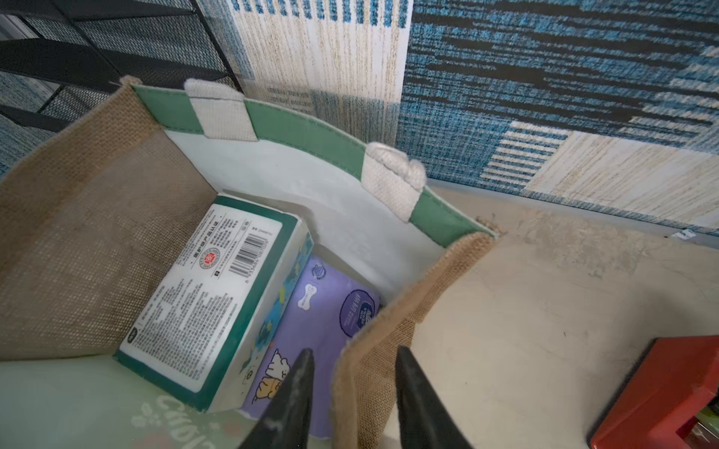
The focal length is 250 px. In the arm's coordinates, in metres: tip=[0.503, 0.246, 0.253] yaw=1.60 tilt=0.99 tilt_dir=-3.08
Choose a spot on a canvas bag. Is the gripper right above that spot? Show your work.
Canvas bag: pixel (106, 200)
Going straight down, the gripper lands at: (365, 376)
Error right in the image ≈ -0.175 m
Error up in the image ≈ 0.093 m
Image right, in the arm's axes = (cos(yaw), sin(yaw)) = (cos(1.60), sin(1.60)) = (-0.029, 1.000)
Image up, in the arm's axes = (-sin(yaw), cos(yaw)) = (-1.000, -0.029)
Move = error right · image right + error up · image up = -0.175 · (-0.029, 1.000) + 0.093 · (-1.000, -0.029) = (-0.088, -0.178) m
Goal = tip + move = (0.503, 0.246) + (-0.088, -0.178) = (0.415, 0.068) m
Distance to move = √((-0.088)² + (-0.178)²) = 0.199 m
Lined up (within 0.02 m)? 0.199 ≥ 0.02, so no
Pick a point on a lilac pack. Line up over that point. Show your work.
Lilac pack: pixel (333, 304)
Going straight down, the gripper lands at: (365, 376)
Error right in the image ≈ -0.030 m
Error up in the image ≈ 0.056 m
Image right, in the arm's axes = (cos(yaw), sin(yaw)) = (cos(1.60), sin(1.60)) = (-0.029, 1.000)
Image up, in the arm's axes = (-sin(yaw), cos(yaw)) = (-1.000, -0.029)
Move = error right · image right + error up · image up = -0.030 · (-0.029, 1.000) + 0.056 · (-1.000, -0.029) = (-0.055, -0.032) m
Goal = tip + move = (0.503, 0.246) + (-0.055, -0.032) = (0.448, 0.214) m
Distance to move = √((-0.055)² + (-0.032)²) = 0.064 m
Lined up before moving (within 0.02 m)? 0.064 ≥ 0.02, so no
